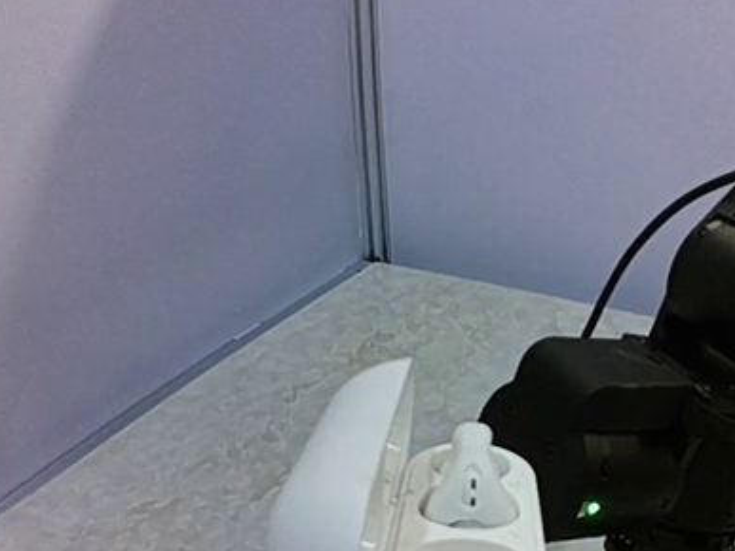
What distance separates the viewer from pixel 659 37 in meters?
0.659

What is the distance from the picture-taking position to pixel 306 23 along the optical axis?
2.581 feet

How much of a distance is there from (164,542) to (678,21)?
734 mm

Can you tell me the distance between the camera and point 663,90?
0.679 metres

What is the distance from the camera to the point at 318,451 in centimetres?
8.3

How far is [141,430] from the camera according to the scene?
23.49 inches

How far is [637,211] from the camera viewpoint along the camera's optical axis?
750mm

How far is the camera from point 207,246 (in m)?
0.722

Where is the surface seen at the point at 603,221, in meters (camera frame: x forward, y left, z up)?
(0.782, -0.297, 0.072)

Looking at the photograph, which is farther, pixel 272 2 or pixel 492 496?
pixel 272 2

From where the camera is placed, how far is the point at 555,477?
0.190 meters

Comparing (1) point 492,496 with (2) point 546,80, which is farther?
(2) point 546,80

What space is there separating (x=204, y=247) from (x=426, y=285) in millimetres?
296

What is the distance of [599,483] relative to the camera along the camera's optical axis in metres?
0.186

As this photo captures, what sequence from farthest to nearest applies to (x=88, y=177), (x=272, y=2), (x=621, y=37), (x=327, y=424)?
(x=272, y=2), (x=621, y=37), (x=88, y=177), (x=327, y=424)

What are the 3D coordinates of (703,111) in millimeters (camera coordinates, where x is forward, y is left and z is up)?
(659, -380, 198)

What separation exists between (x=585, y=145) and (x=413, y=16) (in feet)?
0.967

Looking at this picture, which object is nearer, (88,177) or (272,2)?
(88,177)

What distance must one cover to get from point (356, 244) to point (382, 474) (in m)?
0.882

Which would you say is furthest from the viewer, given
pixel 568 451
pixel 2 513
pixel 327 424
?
pixel 2 513

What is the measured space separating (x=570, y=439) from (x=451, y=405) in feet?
1.351

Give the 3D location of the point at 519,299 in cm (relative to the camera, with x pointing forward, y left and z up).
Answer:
(78.9, -18.9, -2.9)

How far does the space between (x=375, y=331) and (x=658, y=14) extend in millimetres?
495
